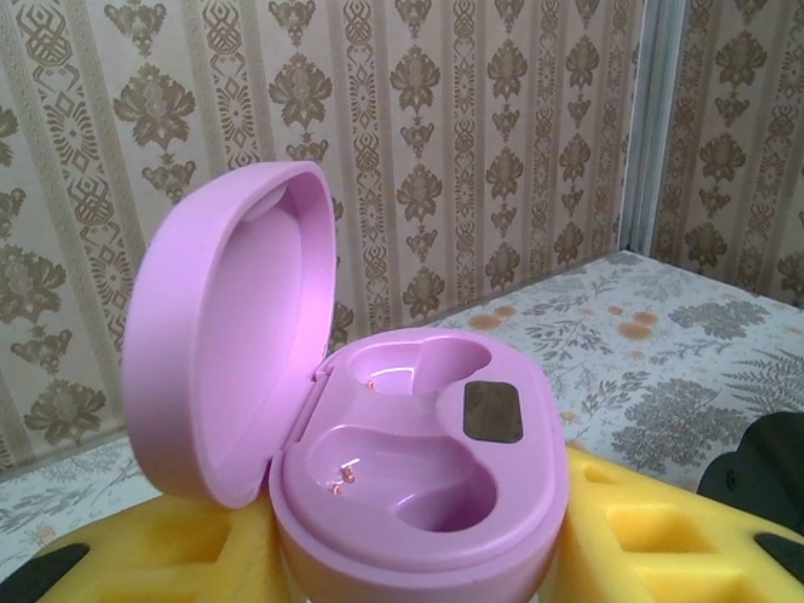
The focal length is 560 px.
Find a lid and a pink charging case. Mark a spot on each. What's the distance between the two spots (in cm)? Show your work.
Lid: at (227, 331), depth ≈ 8.1 cm
Pink charging case: at (411, 446), depth ≈ 7.9 cm
Gap in the image plane ≈ 3.1 cm
Depth gap = 8.1 - 7.9 = 0.2 cm
Total distance = sqrt(gap in the image plane^2 + depth gap^2) = sqrt(3.1^2 + 0.2^2) = 3.1 cm
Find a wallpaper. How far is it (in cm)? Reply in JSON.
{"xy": [760, 193], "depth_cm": 77.2}
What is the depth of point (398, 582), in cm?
5.9
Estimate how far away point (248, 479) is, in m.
0.071
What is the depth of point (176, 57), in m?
0.493
